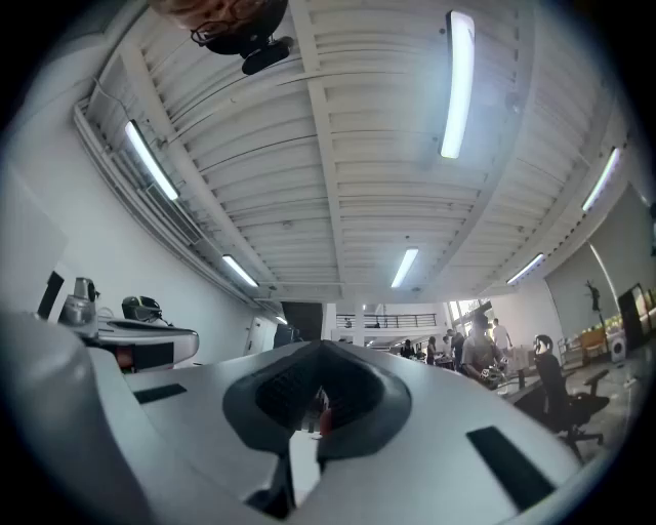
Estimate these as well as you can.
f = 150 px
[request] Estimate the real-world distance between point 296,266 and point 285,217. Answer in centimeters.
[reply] 122.9 centimeters
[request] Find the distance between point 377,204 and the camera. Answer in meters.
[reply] 1.747 meters
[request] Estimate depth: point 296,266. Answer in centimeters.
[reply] 308.5 centimeters
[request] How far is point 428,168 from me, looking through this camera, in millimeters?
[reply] 1275 millimeters
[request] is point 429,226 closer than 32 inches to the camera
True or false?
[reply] False
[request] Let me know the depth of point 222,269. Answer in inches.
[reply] 132.0 inches
